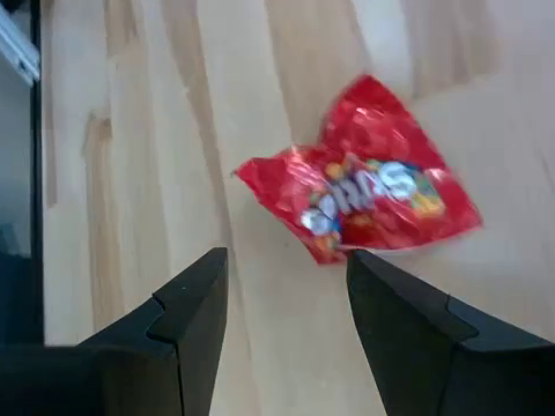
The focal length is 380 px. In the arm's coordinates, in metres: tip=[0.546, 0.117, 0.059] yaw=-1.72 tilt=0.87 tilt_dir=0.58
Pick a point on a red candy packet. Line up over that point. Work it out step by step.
Red candy packet: at (362, 197)
Going straight down, the gripper lands at: (367, 277)
Gap right in the image ≈ 0.007 m
Gap up in the image ≈ 0.028 m
Image right, in the arm's axes = (cos(yaw), sin(yaw)) = (cos(-1.72), sin(-1.72)) = (-0.149, -0.989)
Image up, in the arm's axes = (-sin(yaw), cos(yaw)) = (0.989, -0.149)
Move = gap right × image right + gap up × image up = 0.007 × (-0.149, -0.989) + 0.028 × (0.989, -0.149) = (0.027, -0.011) m
New position = tip + move = (0.546, 0.117) + (0.027, -0.011) = (0.573, 0.106) m
Distance to move = √(0.027² + (-0.011)²) = 0.029 m
Lined up before moving (within 0.02 m)? 0.029 ≥ 0.02, so no
